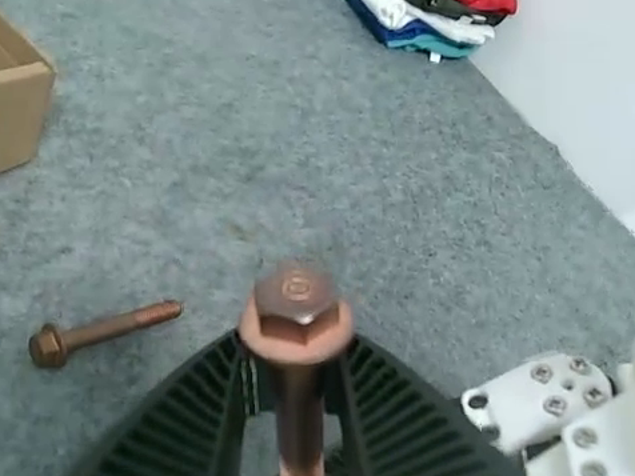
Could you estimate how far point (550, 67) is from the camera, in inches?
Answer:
Approximately 26.2 in.
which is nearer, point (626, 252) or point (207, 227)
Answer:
Point (207, 227).
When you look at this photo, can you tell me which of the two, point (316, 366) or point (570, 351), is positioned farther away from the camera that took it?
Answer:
Point (570, 351).
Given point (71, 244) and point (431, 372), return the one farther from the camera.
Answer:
Point (431, 372).
